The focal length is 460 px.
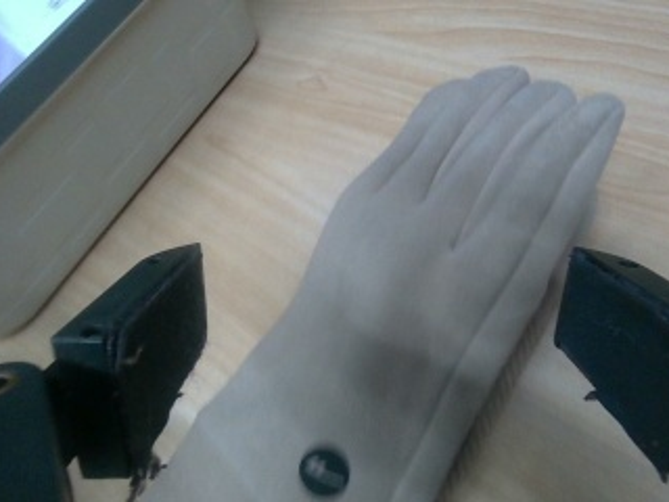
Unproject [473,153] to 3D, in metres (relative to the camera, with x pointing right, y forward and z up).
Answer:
(0.050, 0.164, 0.035)

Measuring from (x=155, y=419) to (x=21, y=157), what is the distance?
177 mm

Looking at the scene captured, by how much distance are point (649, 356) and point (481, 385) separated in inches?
2.76

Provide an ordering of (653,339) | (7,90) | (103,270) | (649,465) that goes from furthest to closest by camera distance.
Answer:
(103,270)
(7,90)
(649,465)
(653,339)

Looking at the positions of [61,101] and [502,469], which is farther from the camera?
[61,101]

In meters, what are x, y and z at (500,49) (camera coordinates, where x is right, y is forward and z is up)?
(0.086, 0.234, 0.105)

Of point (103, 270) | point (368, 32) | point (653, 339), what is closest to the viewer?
point (653, 339)

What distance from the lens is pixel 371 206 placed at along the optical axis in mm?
167

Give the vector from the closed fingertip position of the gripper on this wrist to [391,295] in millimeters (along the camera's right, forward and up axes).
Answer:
(10, 38, -6)

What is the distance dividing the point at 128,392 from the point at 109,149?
200mm

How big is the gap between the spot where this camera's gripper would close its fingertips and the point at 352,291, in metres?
0.04

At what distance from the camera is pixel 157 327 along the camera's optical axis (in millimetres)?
77

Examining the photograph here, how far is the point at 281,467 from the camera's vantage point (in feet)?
0.46

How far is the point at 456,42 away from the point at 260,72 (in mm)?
119

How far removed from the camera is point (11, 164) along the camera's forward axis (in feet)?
0.65

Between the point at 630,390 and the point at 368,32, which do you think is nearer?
the point at 630,390

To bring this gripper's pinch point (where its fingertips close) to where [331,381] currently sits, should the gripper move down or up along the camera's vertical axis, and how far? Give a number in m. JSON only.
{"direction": "down", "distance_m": 0.034}

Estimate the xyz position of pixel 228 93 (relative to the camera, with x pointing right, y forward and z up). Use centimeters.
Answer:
(-6.6, 28.2, 9.8)

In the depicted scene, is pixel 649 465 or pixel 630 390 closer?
pixel 630 390

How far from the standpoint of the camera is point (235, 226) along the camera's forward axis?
0.753 ft

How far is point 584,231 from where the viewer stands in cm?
17.6

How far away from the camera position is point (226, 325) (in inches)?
8.03

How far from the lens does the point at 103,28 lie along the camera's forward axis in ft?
0.67

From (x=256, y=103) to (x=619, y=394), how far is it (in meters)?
0.24

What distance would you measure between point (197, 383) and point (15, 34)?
0.692 ft

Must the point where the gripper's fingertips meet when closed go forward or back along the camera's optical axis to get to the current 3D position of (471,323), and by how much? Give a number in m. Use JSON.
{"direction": "forward", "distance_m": 0.030}

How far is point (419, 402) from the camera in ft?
0.45
